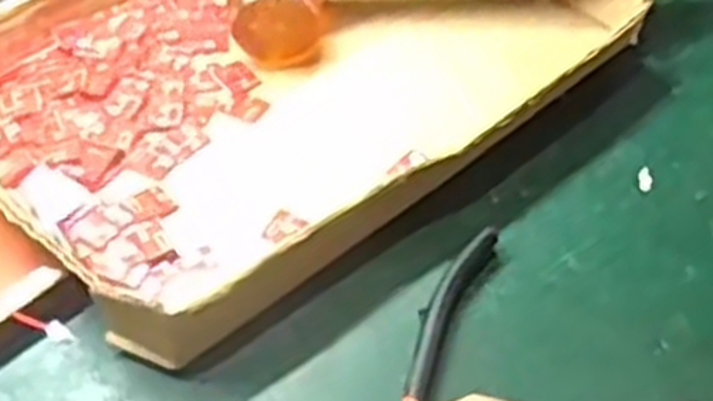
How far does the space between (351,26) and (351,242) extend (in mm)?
170

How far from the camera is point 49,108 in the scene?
55.7 cm

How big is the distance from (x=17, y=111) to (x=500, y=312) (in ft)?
0.83

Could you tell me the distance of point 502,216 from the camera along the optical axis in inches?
20.84

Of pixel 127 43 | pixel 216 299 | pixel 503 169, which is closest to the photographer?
pixel 216 299

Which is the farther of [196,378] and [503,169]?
[503,169]

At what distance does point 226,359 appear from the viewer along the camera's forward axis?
18.83 inches

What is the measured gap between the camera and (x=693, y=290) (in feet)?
1.63

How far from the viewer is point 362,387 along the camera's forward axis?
0.47m

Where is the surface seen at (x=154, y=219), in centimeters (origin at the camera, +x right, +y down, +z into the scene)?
(-9.2, 0.9, 51.9)

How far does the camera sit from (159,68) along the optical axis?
0.59 m

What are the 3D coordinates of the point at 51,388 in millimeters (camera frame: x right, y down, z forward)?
(-126, 78, 473)

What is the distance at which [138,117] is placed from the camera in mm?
563

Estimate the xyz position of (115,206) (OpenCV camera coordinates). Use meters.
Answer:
(-0.110, 0.003, 0.523)

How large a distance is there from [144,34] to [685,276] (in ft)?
1.01

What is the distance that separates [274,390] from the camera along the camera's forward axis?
0.47 m

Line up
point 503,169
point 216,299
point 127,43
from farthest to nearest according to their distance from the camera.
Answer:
1. point 127,43
2. point 503,169
3. point 216,299

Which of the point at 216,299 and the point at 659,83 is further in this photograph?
the point at 659,83

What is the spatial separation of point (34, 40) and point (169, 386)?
0.22 meters

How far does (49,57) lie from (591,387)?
32.1 centimetres

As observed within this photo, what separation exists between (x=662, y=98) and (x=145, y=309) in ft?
0.96

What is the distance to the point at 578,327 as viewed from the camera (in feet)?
1.59
